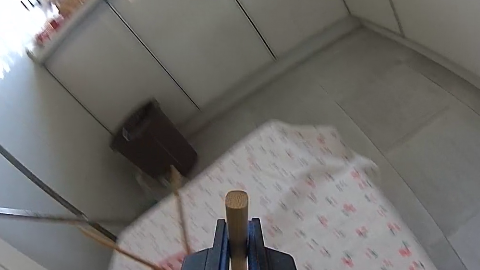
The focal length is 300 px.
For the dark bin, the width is 21.5 centimeters.
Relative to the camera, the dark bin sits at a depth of 102.7 centimeters.
